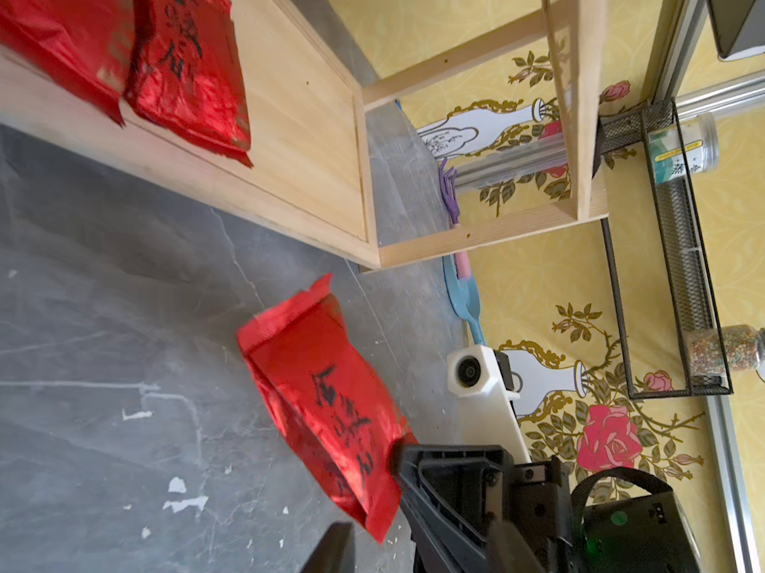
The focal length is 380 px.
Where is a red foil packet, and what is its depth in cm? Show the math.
Position in the image: (185, 84)
Endpoints: (128, 81), (243, 81)
Size in pixels = 243 - 128 = 115 px
Actual size ≈ 5.5 cm
Depth = focal length · actual size / size in pixels = 380 · 5.5 / 115 = 18.2 cm
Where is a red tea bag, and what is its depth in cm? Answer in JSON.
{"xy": [71, 34], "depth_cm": 13.9}
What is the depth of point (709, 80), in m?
0.642
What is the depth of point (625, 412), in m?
0.710
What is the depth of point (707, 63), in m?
0.603
